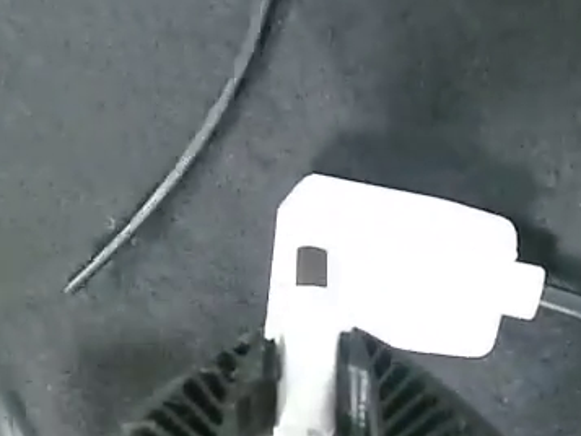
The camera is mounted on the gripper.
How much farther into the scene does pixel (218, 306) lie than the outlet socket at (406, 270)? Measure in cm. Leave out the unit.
3.7

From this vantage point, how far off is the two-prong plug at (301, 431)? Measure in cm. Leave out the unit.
12.2

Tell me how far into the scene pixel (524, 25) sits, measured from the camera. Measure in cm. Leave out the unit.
14.5

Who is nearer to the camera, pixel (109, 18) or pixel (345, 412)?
pixel (345, 412)

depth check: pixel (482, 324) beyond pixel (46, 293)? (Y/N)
N

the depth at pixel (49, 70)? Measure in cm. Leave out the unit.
17.1

